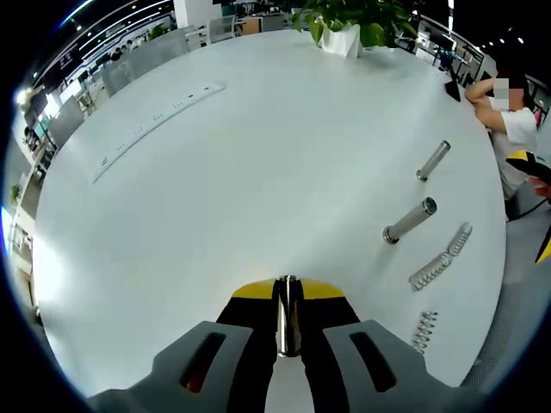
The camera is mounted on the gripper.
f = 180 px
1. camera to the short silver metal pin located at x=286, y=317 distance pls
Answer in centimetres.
9.7 centimetres
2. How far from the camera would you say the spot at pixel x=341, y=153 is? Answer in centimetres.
18.7 centimetres
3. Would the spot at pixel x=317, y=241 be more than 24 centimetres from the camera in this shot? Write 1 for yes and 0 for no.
0
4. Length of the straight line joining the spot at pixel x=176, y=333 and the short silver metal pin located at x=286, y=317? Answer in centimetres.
9.3 centimetres
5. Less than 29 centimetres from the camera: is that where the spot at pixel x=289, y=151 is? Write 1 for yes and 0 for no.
1
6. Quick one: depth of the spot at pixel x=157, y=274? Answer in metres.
0.123 metres
